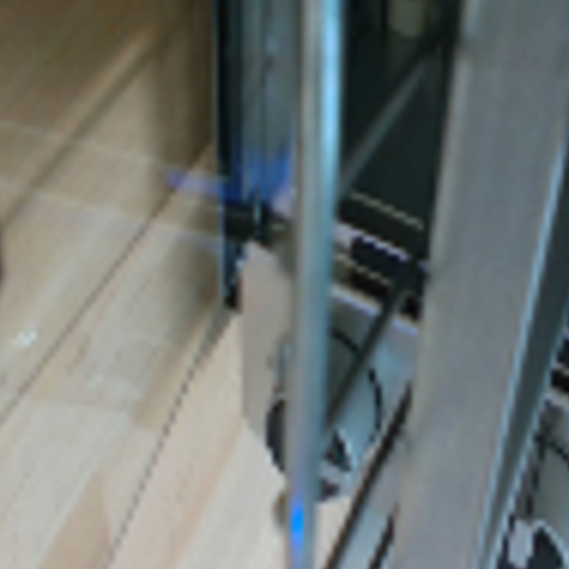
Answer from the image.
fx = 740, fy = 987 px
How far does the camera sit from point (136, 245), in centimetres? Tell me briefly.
The camera sees point (136, 245) at a depth of 22.0 centimetres.
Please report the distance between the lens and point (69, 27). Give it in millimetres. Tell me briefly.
The camera is separated from point (69, 27) by 176 millimetres.
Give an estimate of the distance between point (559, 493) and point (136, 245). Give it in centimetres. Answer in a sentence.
The direct distance between point (559, 493) and point (136, 245) works out to 13.7 centimetres.
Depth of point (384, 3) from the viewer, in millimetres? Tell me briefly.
Point (384, 3) lies at roughly 299 millimetres from the camera.
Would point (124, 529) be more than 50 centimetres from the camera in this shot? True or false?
false
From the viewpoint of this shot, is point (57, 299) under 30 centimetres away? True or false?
true
